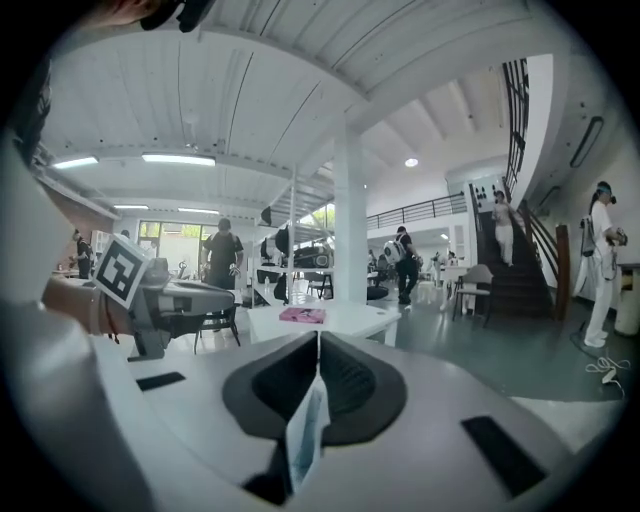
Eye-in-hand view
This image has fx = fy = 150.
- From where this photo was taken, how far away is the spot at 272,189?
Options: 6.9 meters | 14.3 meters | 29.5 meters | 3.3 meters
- 3.3 meters
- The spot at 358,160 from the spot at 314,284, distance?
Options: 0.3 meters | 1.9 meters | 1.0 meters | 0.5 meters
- 1.9 meters
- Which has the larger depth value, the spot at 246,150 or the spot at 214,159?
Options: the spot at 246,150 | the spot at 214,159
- the spot at 246,150
